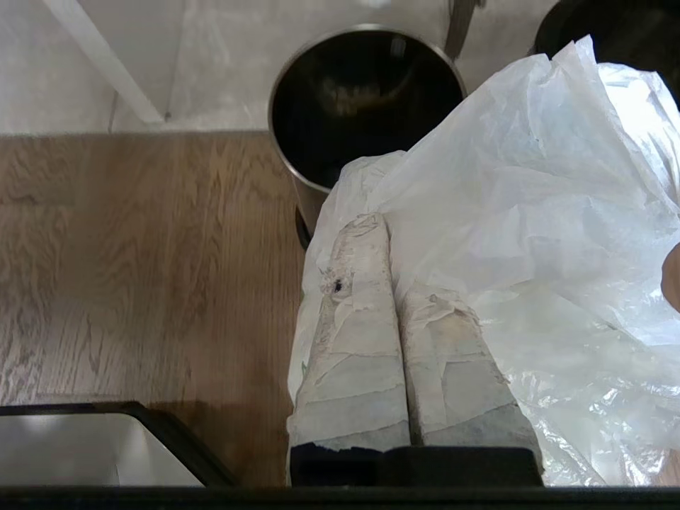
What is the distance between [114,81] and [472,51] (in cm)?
61.1

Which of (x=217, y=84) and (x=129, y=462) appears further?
(x=217, y=84)

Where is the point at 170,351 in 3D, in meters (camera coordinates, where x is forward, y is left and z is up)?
(0.694, 0.258, -0.147)

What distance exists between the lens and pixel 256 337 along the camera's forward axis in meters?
0.694

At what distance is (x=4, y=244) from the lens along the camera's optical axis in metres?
0.760

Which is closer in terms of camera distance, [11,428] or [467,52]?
[11,428]

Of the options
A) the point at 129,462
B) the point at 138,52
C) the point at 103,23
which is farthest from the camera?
the point at 138,52

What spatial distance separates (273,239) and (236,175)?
0.135 m

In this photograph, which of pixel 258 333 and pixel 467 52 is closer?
pixel 258 333

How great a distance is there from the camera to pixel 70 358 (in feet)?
2.293

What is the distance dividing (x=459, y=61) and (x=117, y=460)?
0.797m

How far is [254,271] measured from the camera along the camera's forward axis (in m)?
0.724

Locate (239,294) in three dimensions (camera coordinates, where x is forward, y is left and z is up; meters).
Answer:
(0.715, 0.157, -0.062)

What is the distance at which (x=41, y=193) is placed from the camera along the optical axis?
785mm

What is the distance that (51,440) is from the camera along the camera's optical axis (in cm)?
42.2

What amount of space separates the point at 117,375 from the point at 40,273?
0.719 ft

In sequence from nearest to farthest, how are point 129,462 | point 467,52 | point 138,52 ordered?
point 129,462
point 138,52
point 467,52

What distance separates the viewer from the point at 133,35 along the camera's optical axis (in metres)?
0.703

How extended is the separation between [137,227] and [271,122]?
16.12 inches

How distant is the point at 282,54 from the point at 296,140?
427 millimetres

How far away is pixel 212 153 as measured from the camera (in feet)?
2.596

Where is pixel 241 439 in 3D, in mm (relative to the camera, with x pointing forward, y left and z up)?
(654, 142, -265)

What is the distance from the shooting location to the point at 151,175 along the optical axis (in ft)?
2.574
